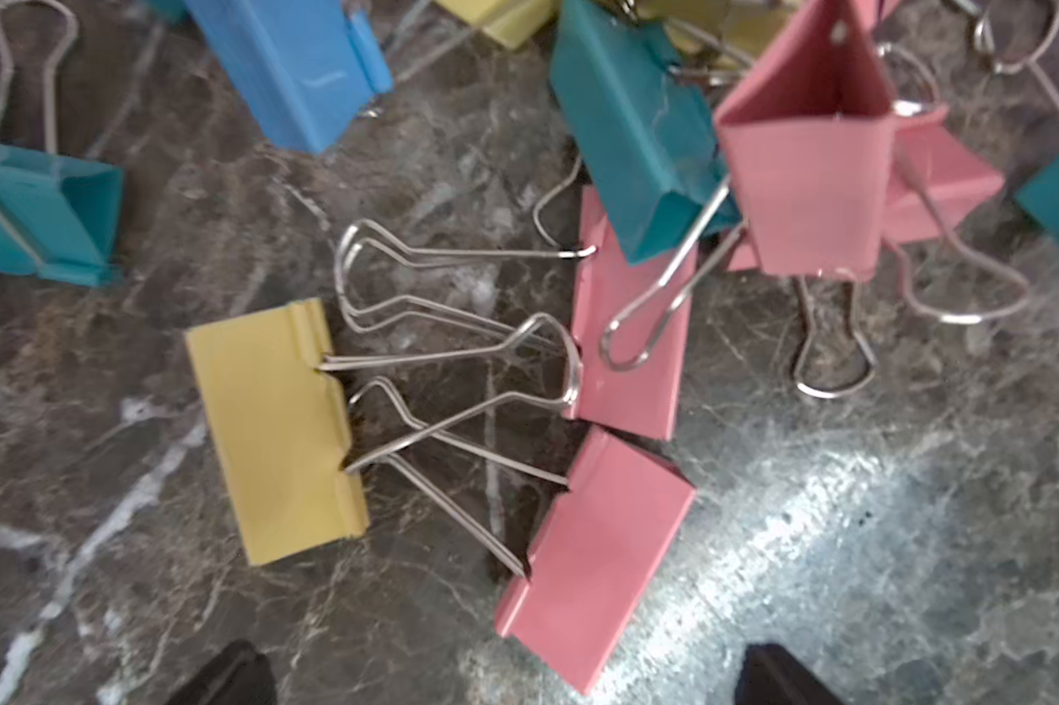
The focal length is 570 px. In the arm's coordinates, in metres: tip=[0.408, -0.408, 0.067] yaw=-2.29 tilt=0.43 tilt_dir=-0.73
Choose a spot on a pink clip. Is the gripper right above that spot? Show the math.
Pink clip: pixel (596, 556)
Spot straight below the gripper: (503, 572)
Offset right in the picture ≈ 0.022 m
Offset up in the picture ≈ 0.006 m
Picture right, in the arm's axes = (cos(yaw), sin(yaw)) = (cos(-2.29), sin(-2.29)) = (-0.659, -0.752)
Picture up, in the arm's axes = (-sin(yaw), cos(yaw)) = (0.752, -0.659)
Move = offset right · picture right + offset up · picture up = 0.022 · (-0.659, -0.752) + 0.006 · (0.752, -0.659) = (-0.010, -0.020) m
Target = tip + move = (0.408, -0.408) + (-0.010, -0.020) = (0.398, -0.428) m
Distance to move = √((-0.010)² + (-0.020)²) = 0.022 m
Lined up (within 0.02 m)? 0.022 ≥ 0.02, so no
